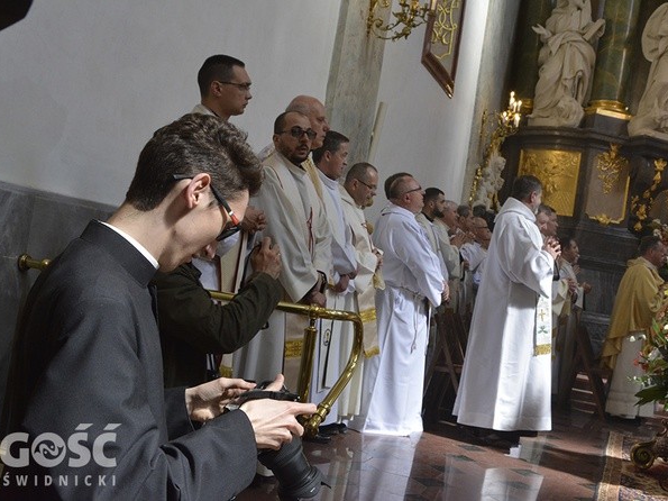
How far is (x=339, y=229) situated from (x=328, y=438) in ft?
4.66

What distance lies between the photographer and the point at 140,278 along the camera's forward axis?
6.18ft

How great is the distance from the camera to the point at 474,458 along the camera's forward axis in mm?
6880

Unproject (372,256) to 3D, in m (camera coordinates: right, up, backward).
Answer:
(0.27, -0.04, -7.04)

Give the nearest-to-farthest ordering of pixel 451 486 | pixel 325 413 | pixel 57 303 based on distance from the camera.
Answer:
pixel 57 303, pixel 325 413, pixel 451 486

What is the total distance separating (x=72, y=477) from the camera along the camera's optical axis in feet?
5.31

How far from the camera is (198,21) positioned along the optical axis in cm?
516

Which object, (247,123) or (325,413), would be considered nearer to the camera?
(325,413)

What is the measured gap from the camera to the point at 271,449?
2060 mm

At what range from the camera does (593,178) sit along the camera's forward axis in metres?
16.5

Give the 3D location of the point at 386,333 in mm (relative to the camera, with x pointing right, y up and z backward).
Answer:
(411, -642, -7679)

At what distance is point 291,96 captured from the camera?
6.80m

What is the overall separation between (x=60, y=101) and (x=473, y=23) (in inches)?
456

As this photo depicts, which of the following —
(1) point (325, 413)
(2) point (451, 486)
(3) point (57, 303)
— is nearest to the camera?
(3) point (57, 303)

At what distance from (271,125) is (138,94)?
2.04 meters

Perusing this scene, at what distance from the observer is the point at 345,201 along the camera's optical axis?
702 cm

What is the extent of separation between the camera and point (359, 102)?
321 inches

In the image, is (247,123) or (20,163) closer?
(20,163)

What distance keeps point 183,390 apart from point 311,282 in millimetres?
2900

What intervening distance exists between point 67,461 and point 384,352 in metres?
6.15

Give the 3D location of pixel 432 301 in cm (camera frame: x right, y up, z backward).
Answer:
(77, -40, -768)

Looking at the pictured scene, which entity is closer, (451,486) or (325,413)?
(325,413)

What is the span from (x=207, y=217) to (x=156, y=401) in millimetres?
368
